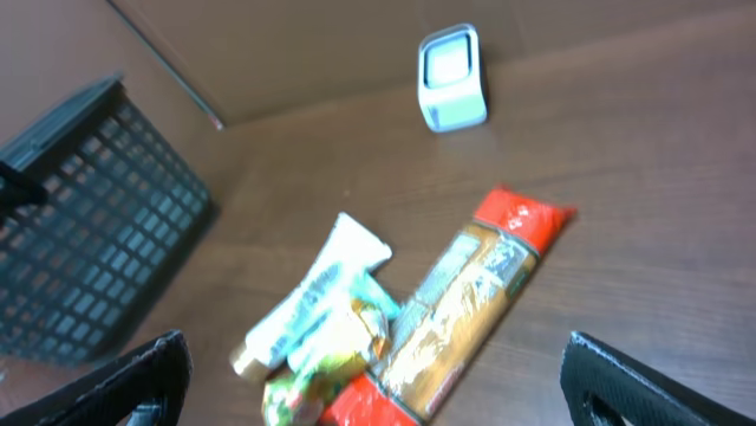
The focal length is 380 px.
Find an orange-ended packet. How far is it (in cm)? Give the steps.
Location: (455, 308)
Edge pixels: (415, 291), (482, 341)
Apparent size = sqrt((482 - 415)^2 + (341 - 291)^2) = 84 px
Real size: about 7.5 cm
Distance from the camera = focal length * real size / apparent size = 380 * 7.5 / 84 = 33.9 cm
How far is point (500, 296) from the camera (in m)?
0.343
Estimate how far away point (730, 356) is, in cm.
26.3
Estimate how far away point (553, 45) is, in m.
0.587
